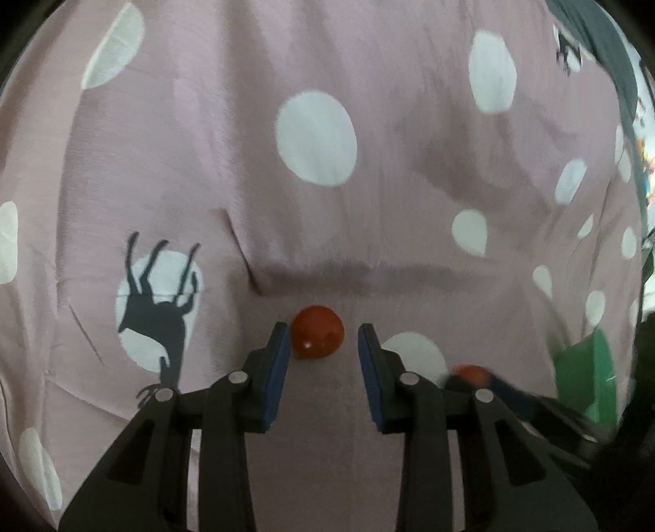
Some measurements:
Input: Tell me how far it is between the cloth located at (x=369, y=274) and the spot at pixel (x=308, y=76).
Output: Approximately 0.140 m.
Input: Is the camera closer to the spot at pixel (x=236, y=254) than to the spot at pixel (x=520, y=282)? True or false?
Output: true
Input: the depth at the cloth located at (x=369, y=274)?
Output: Approximately 0.163 m.
